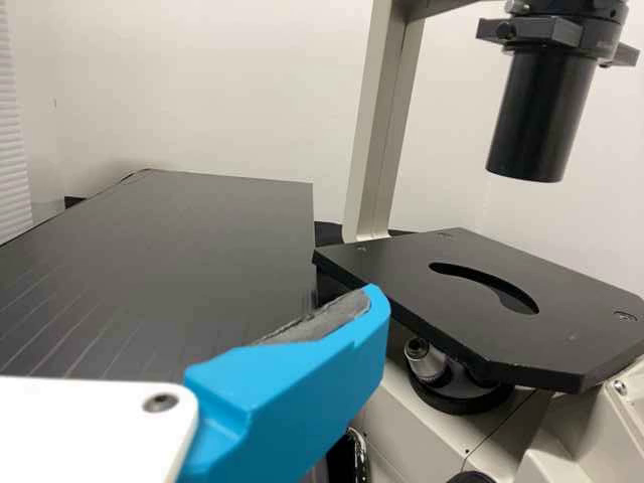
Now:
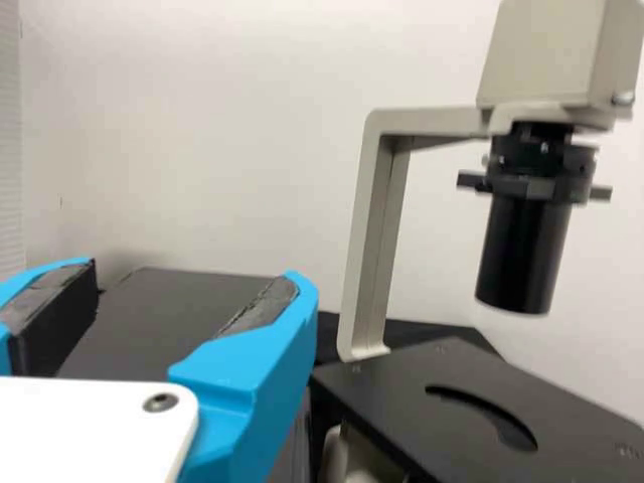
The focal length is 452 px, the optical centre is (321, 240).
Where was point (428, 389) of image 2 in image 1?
[431, 266]
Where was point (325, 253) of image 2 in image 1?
[325, 159]
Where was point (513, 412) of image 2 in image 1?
[515, 284]
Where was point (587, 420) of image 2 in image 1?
[586, 291]
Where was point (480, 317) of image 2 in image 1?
[478, 223]
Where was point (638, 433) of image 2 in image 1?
[637, 303]
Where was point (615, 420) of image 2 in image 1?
[614, 292]
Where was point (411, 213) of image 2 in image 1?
[414, 117]
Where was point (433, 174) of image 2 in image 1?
[438, 74]
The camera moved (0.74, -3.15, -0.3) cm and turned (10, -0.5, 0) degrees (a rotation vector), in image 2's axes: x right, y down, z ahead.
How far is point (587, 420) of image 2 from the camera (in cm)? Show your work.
Match in image 1: (586, 291)
Lens distortion: small
With the camera's turn undone = (586, 291) rotated by (-10, 0.5, 0) degrees = (601, 374)
Parallax in y = 374 - 420 = -46 px
Pixels from centre = 374 - 240 = 134 px
Depth = (focal length · move down - pixels from centre · move ahead) / parallax = (452 · (-3.15) - 134 · (-0.3)) / (-46) = (-1423.8 - (-40.2)) / (-46) = -1383.6 / (-46) = 30.1 cm
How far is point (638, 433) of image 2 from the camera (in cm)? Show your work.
Match in image 1: (637, 303)
Lens distortion: small
With the camera's turn undone = (637, 303) rotated by (-10, 0.5, 0) degrees = (656, 387)
Parallax in y = 387 - 433 = -46 px
Pixels from centre = 387 - 240 = 147 px
Depth = (focal length · move down - pixels from centre · move ahead) / parallax = (452 · (-3.15) - 147 · (-0.3)) / (-46) = (-1423.8 - (-44.1)) / (-46) = -1379.7 / (-46) = 30.0 cm
